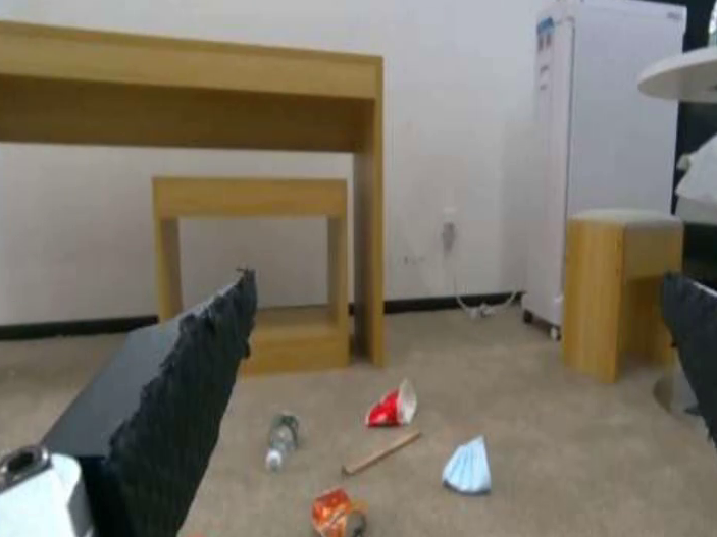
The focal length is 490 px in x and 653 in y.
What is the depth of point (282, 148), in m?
1.78
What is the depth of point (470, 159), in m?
2.32
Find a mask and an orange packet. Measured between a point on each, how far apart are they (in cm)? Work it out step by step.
Mask: at (467, 465), depth ≈ 99.8 cm
Orange packet: at (340, 518), depth ≈ 83.8 cm
Gap across the image ≈ 23.4 cm
Depth gap = 99.8 - 83.8 = 16.0 cm
Straight-line distance = sqrt(gap across the image^2 + depth gap^2) = sqrt(23.4^2 + 16.0^2) = 28.3 cm
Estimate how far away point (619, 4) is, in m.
1.80
